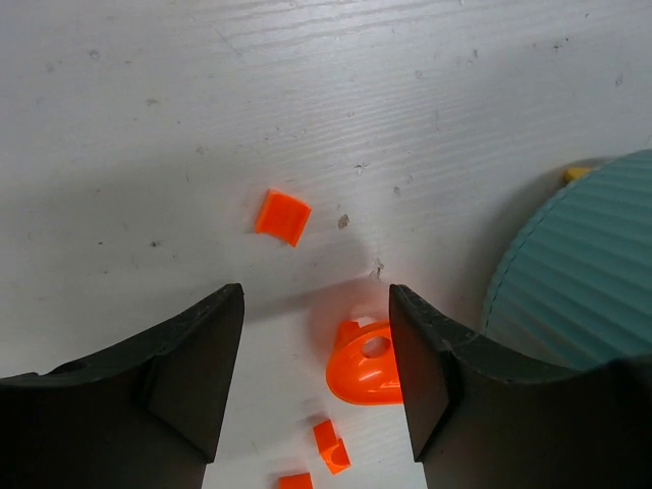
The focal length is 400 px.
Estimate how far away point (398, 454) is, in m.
0.205
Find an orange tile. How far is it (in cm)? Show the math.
Pixel: (282, 217)
Endpoints: (259, 209), (303, 226)
Apparent span = sqrt((303 - 259)**2 + (226 - 209)**2) = 47 px
Actual span ~ 1.7 cm
Distance = focal length * actual span / apparent span = 400 * 1.7 / 47 = 14.5 cm
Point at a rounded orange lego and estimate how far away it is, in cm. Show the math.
Pixel: (365, 366)
Endpoints: (358, 323), (366, 404)
Apparent span = sqrt((366 - 358)**2 + (404 - 323)**2) = 81 px
Actual span ~ 3.6 cm
Distance = focal length * actual span / apparent span = 400 * 3.6 / 81 = 17.8 cm
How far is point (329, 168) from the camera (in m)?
0.149
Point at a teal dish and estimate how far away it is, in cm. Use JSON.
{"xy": [581, 275], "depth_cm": 12.2}
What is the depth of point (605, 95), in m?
0.164
